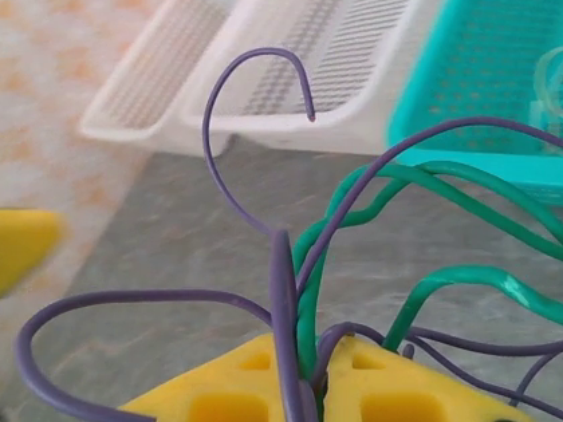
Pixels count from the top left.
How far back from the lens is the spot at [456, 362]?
333 millimetres
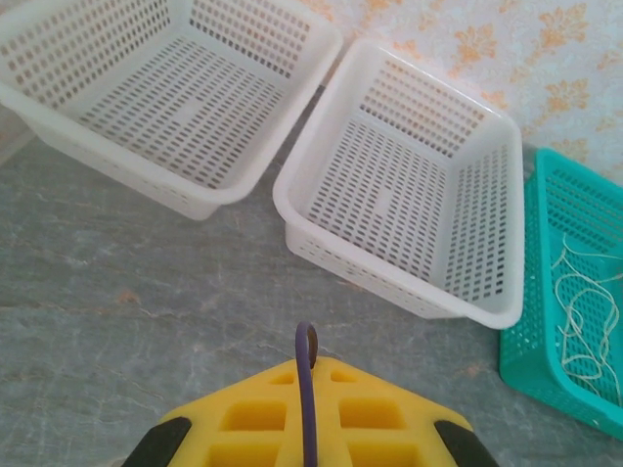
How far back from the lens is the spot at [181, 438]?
58 millimetres
